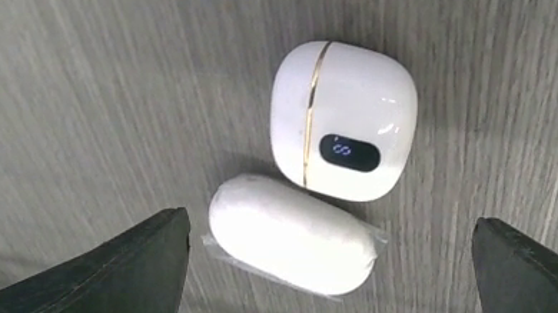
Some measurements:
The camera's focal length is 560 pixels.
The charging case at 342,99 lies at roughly 15.9cm from the camera.
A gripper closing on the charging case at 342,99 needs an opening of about 4.3cm.
